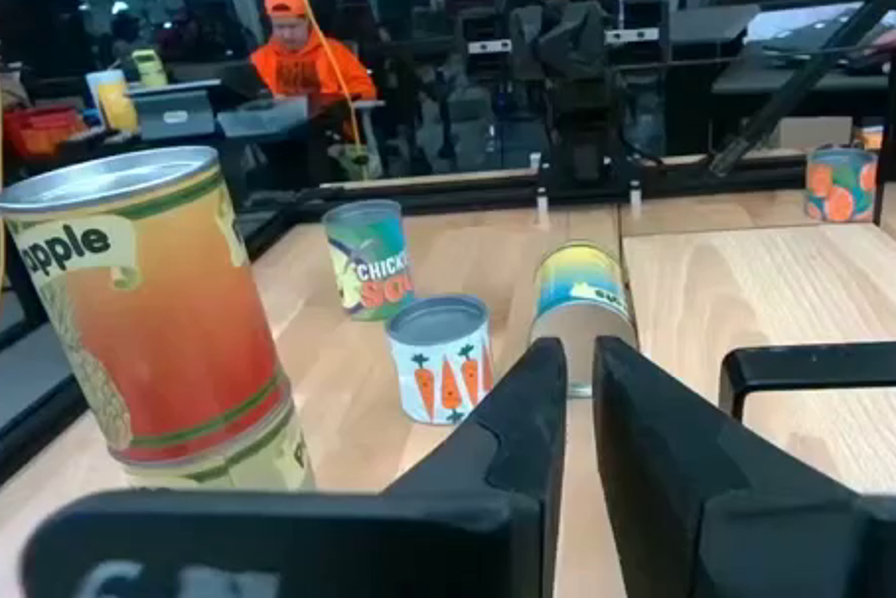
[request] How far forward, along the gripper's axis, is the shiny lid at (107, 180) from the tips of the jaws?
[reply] Looks like 0.109 m.
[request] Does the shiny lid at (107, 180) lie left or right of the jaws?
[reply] Left!
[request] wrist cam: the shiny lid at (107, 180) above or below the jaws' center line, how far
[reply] Offset is 0.005 m up.
